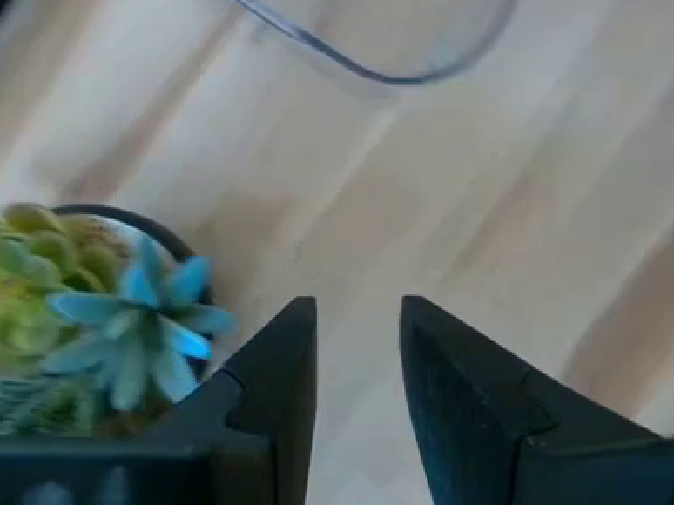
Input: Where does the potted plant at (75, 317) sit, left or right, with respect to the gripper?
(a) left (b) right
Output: (a)
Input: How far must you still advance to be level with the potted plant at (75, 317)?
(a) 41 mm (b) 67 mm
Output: (b)
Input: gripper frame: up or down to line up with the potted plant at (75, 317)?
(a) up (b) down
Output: (b)
